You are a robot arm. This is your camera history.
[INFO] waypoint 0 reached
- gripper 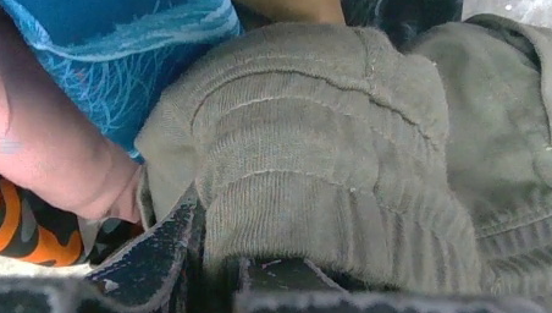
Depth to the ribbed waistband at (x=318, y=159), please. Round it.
Roughly 11 centimeters from the viewpoint.

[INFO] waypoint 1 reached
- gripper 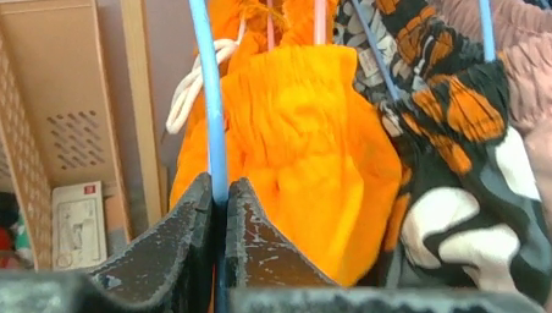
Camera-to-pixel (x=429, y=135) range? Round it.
Estimated at 21 centimeters.

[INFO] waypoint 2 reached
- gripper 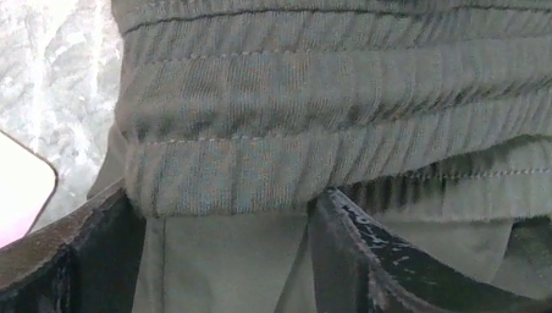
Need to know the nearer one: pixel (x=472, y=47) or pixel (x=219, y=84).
That would be pixel (x=219, y=84).

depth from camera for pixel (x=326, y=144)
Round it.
About 13 centimeters.

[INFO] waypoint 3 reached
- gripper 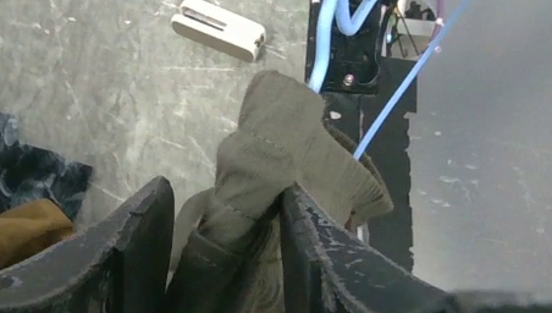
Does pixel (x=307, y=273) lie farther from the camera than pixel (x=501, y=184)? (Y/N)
N

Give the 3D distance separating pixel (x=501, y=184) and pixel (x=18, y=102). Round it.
approx 52 centimeters

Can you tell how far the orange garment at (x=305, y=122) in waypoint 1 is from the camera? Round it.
Maybe 17 centimeters.

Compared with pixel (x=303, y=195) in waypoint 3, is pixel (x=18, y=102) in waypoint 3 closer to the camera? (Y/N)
N

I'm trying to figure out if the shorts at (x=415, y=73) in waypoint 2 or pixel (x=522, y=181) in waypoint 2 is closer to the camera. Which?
The nearer one is the shorts at (x=415, y=73) in waypoint 2.

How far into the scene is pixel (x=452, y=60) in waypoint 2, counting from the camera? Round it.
About 15 centimeters from the camera.

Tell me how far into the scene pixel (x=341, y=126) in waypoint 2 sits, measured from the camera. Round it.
Looks like 13 centimeters.

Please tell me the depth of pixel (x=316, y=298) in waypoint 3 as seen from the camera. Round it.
Estimated at 7 centimeters.

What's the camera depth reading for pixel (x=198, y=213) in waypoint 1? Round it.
Depth: 11 centimeters.

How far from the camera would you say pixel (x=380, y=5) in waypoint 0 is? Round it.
Its depth is about 29 centimeters.

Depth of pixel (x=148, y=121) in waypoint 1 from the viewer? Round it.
I'd say 37 centimeters.

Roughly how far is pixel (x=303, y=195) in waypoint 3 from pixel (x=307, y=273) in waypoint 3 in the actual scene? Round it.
Looks like 5 centimeters.

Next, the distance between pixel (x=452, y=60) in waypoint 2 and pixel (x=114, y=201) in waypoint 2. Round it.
Around 10 centimeters, point to point.

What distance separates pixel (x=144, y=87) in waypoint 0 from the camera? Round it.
That's 13 centimeters.

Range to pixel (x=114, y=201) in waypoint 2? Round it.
Pixel (x=114, y=201) in waypoint 2 sits about 12 centimeters away.

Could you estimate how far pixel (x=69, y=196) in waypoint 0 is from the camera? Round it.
20 centimeters from the camera.

